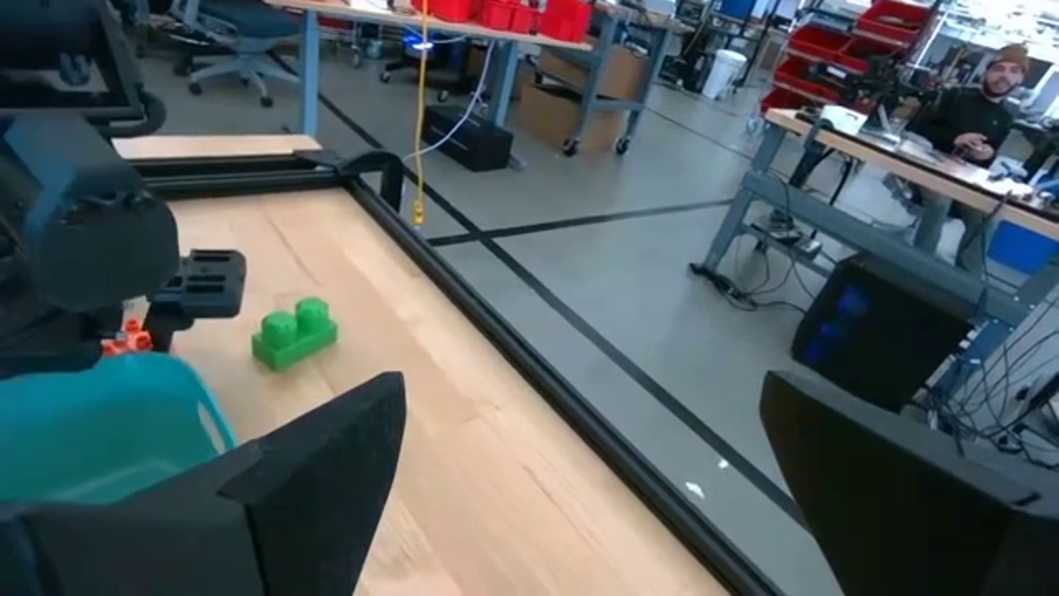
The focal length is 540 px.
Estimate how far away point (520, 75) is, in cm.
394.6
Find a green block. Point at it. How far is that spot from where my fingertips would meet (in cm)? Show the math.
Where the fingertips would meet: pixel (585, 392), depth ≈ 10.9 cm
Green block: pixel (295, 333), depth ≈ 43.8 cm
Forward = object depth - fingertip depth = 43.8 - 10.9 = 32.9 cm
Right of the fingertips ≈ -20.5 cm
Down from the fingertips ≈ 0.8 cm
Distance = √(forward² + right² + down²) = √(32.9² + (-20.5)² + 0.8²) = 38.8 cm
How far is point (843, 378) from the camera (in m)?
2.139
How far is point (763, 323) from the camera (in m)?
2.473
